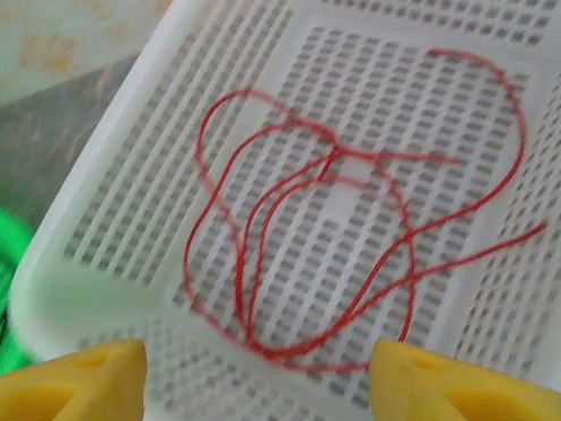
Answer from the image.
What distance is point (38, 266) from the camera at?
(A) 16 centimetres
(B) 11 centimetres
(C) 24 centimetres
C
Could you estimate how far point (60, 222) is from the camera?
(A) 25 centimetres
(B) 51 centimetres
(C) 12 centimetres
(D) 105 centimetres
A
Find the distance between point (260, 59) and the camera.
(A) 75 centimetres
(B) 51 centimetres
(C) 111 centimetres
(D) 34 centimetres
D
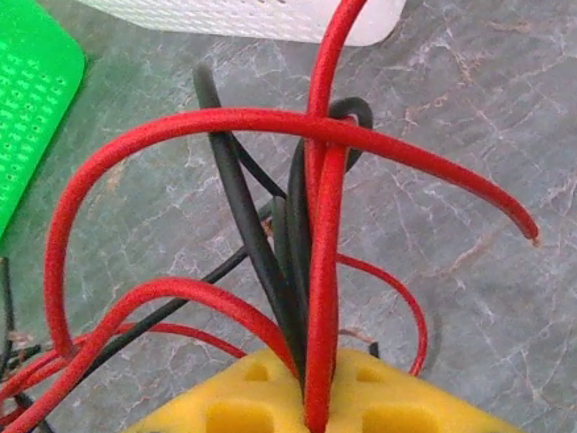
What distance is point (370, 278) from the camera at?
(A) 33 centimetres
(B) 22 centimetres
B
Could you estimate how far point (459, 219) is from the camera?
(A) 14 centimetres
(B) 9 centimetres
(C) 20 centimetres
C
Find the distance between point (295, 19) and the camera.
(A) 39 centimetres
(B) 21 centimetres
B
